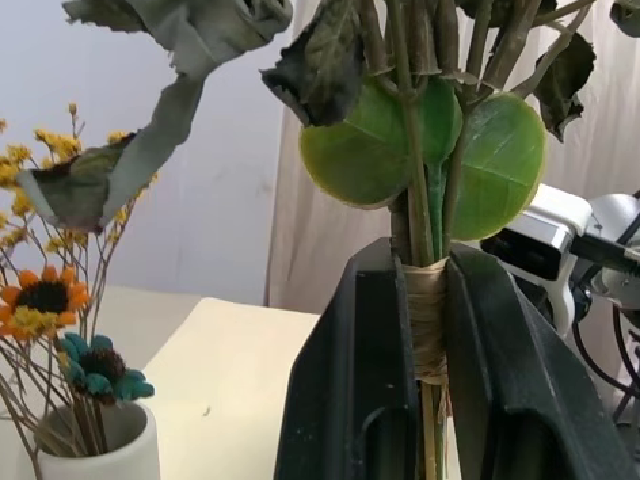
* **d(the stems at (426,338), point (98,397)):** 21cm
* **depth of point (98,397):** 26cm
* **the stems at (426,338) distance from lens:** 9cm
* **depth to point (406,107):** 9cm
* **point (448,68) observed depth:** 8cm
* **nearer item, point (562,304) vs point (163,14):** point (163,14)
